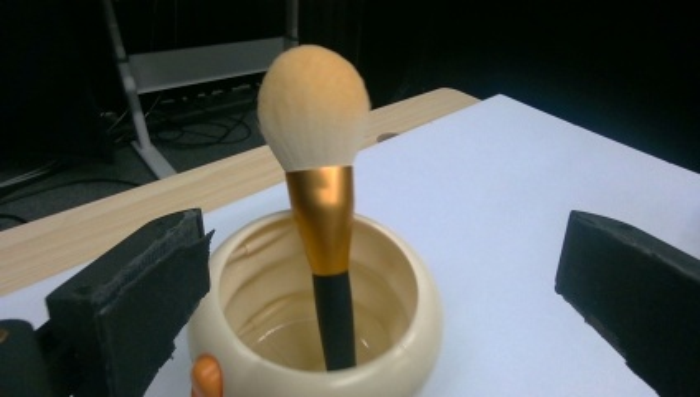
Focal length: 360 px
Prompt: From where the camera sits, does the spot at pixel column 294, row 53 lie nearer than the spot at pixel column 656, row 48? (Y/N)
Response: Y

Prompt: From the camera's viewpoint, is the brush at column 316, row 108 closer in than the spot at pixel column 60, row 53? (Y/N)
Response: Y

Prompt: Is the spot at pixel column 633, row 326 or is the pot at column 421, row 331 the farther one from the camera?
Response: the pot at column 421, row 331

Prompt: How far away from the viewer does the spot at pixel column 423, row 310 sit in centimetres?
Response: approximately 13.8 centimetres

